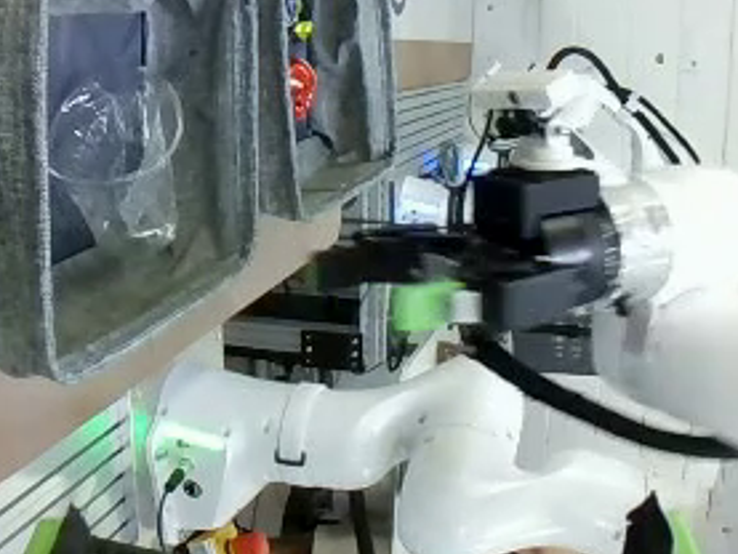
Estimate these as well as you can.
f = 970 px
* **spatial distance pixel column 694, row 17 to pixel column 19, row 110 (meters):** 3.309
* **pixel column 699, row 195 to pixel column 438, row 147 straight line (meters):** 1.810
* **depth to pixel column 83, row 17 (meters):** 0.584
